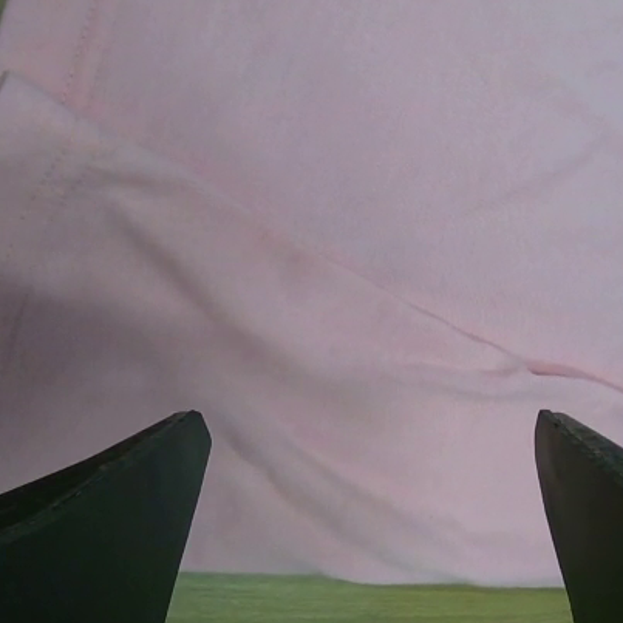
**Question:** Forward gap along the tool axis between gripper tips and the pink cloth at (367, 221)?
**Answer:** 90 millimeters.

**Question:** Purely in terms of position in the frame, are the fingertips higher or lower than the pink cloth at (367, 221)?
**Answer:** Lower.

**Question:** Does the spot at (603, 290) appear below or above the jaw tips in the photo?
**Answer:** Above.

